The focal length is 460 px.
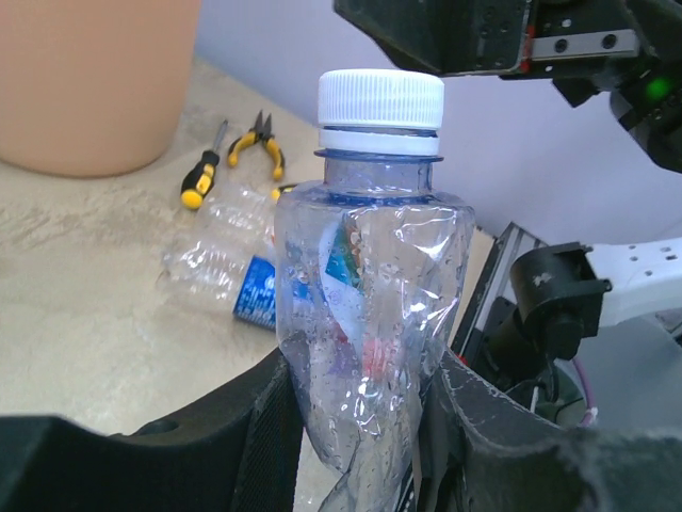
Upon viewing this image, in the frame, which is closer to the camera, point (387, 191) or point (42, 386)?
point (387, 191)

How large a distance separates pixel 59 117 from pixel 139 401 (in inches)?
10.48

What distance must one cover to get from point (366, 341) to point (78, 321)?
34.4 cm

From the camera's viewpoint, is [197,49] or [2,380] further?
[197,49]

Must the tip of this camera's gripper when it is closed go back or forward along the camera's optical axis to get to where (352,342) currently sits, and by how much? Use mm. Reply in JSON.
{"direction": "back", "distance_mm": 44}

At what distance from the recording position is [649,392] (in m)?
0.53

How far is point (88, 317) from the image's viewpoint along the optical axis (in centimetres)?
38.1

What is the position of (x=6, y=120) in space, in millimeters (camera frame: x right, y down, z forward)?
(-291, -119, 432)

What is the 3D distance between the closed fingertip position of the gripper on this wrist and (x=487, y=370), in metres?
0.35

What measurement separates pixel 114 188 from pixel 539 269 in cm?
42.5

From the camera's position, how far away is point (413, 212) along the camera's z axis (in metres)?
0.10

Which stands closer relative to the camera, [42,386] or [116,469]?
[116,469]

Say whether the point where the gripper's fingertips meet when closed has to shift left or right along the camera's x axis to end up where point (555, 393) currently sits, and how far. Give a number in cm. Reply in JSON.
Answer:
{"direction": "right", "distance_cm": 20.9}

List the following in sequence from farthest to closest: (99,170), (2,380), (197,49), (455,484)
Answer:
(197,49)
(99,170)
(2,380)
(455,484)

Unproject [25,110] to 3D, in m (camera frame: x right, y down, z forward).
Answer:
(-0.272, -0.126, 0.425)

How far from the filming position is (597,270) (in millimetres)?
374

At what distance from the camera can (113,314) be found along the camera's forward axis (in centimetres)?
38.9

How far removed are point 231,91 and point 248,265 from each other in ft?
1.39

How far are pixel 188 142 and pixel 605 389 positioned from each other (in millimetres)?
587

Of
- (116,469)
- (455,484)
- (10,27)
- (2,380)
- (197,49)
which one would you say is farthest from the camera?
(197,49)

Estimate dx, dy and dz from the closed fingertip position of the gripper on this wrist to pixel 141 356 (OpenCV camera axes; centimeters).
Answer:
(-16.1, 5.3, 22.2)

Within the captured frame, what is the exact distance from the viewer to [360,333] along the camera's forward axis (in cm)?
10.4

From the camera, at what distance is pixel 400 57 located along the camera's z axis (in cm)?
20.7

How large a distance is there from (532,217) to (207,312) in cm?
50.8

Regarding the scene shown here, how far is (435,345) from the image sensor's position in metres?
0.11

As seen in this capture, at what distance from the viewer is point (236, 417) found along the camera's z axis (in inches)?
3.08

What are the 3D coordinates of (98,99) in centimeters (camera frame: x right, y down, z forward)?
(-21.7, -14.1, 43.6)
